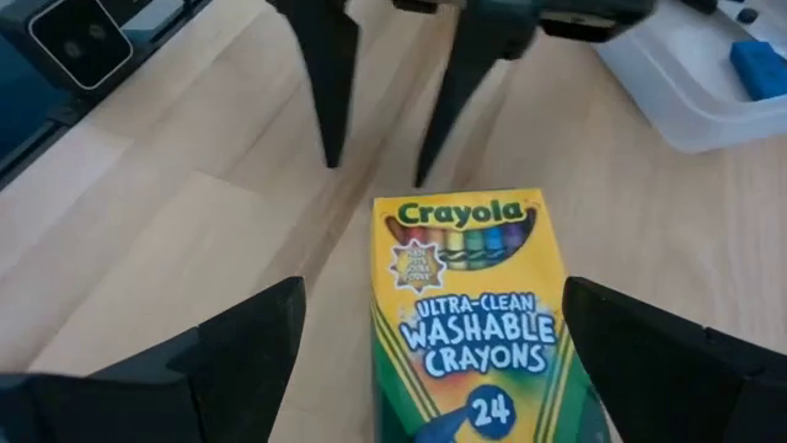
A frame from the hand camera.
Question: How far ahead of your fingertips is the small blue eraser located at 760,67, counting only the way the gripper faces, in inches? Reply in plain English.
Answer: About 5.4 inches, forward only.

Question: How much farther forward along the gripper's pointing direction is the crayon box located at 482,380 than the fingertips, in inches? Reply in plain English.
Answer: Around 0.3 inches to go.

Question: how far left-right is the small blue eraser located at 760,67 relative to the hand
(in inches) Reply in plain English.
Answer: Looks like 7.4 inches right.

